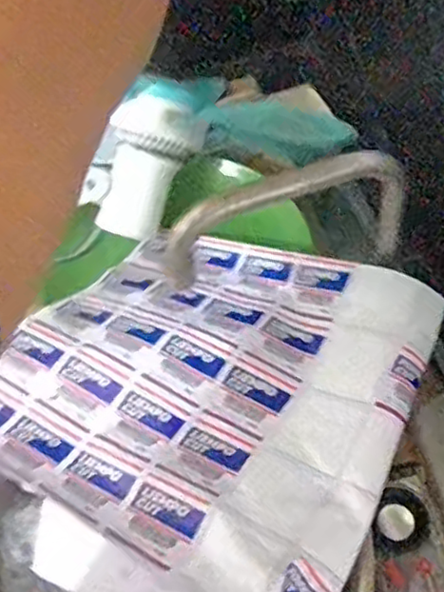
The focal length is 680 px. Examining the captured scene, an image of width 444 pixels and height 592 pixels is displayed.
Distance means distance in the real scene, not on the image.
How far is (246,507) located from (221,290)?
0.668ft

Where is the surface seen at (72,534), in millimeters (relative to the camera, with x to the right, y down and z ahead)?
(-105, 169, 489)

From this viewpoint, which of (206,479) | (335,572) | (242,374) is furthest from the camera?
(242,374)

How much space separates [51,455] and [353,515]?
0.213 metres

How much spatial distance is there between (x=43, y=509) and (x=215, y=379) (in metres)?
0.157

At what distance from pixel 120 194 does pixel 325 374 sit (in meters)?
0.258

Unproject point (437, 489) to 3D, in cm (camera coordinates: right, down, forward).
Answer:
(16.2, 14.5, 50.1)

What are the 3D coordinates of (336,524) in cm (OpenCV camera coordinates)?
(7.2, 14.5, 42.6)

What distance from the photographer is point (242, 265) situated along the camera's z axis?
59.3cm

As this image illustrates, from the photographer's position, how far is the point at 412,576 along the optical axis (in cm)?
46.4

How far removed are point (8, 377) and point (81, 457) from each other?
90 millimetres

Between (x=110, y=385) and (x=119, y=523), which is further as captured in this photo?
(x=110, y=385)

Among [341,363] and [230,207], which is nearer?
[230,207]

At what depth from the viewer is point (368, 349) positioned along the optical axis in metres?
0.489

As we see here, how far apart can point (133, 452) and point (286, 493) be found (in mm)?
111

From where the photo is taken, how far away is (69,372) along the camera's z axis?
522 mm

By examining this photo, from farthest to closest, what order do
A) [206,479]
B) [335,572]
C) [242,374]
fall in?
[242,374], [206,479], [335,572]

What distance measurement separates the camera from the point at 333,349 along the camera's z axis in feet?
1.657

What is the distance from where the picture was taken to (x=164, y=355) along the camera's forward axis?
522mm

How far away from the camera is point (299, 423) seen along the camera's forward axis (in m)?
0.477

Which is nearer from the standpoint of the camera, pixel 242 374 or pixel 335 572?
pixel 335 572

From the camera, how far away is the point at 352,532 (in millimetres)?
423

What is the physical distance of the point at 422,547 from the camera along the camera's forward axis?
0.473 metres
